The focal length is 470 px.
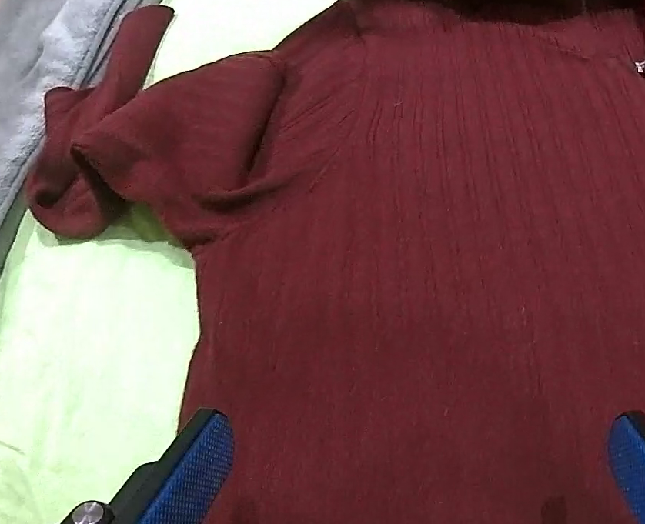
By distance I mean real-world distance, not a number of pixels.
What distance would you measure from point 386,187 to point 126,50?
27.5cm

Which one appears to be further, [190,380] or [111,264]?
[111,264]

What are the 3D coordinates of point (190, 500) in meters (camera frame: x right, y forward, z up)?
(-0.031, 0.091, -0.050)

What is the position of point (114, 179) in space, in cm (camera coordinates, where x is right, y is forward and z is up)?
(-11.4, 23.7, 4.4)

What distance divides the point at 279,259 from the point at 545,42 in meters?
0.21

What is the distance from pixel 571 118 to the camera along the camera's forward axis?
21.4 centimetres

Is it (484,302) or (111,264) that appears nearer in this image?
(484,302)

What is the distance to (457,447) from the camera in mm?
153

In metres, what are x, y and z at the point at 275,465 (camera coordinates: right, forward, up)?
(-0.020, 0.168, -0.076)

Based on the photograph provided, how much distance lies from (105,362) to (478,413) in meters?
0.18

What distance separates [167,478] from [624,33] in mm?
336

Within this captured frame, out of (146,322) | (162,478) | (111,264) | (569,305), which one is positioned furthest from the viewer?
(111,264)

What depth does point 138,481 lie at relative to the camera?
0.09 meters

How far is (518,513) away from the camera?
134mm

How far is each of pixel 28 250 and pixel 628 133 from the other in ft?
1.28

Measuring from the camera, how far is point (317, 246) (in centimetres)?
21.5

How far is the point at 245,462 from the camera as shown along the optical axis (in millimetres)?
172

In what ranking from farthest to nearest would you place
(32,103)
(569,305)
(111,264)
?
(32,103), (111,264), (569,305)

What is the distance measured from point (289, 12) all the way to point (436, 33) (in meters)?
0.12

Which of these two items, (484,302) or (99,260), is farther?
(99,260)

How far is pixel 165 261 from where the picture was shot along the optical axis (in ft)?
0.82

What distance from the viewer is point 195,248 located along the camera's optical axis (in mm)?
234

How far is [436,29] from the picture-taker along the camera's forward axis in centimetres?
27.6
